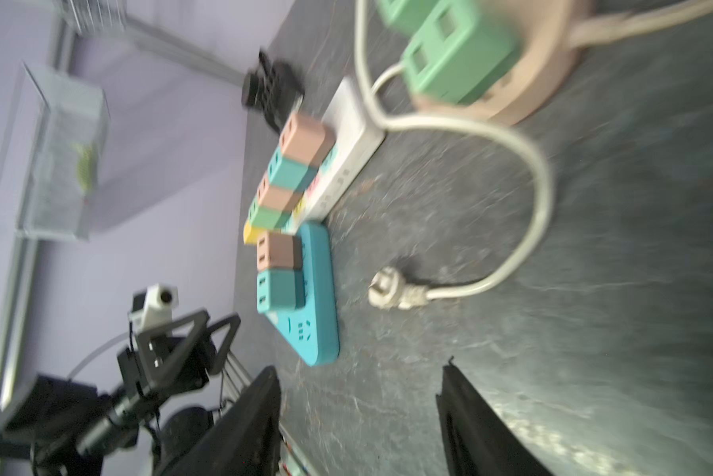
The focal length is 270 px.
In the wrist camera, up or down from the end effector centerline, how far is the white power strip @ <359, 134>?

Shift 53 mm up to line up.

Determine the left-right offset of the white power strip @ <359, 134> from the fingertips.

Best guess: 1 mm right.

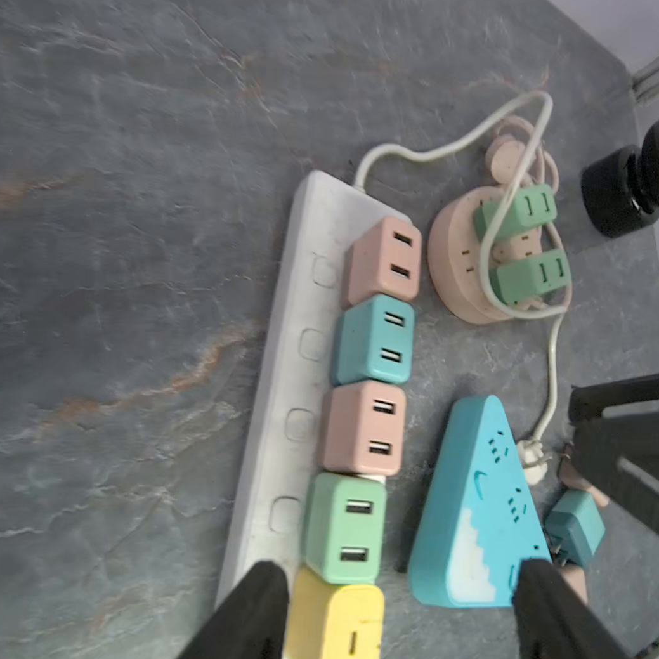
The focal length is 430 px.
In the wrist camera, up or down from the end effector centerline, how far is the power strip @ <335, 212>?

Shift 36 mm up to line up.

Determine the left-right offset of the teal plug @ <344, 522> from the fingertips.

Best guess: 21 mm left.

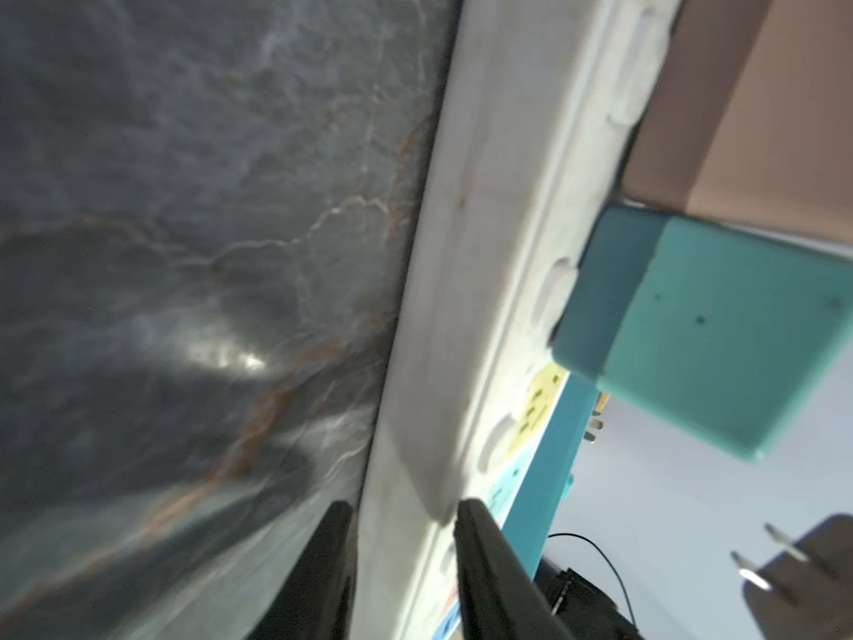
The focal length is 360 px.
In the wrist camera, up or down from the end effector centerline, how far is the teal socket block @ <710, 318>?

Shift 55 mm up to line up.

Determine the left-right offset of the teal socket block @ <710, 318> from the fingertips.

Best guess: 63 mm right.

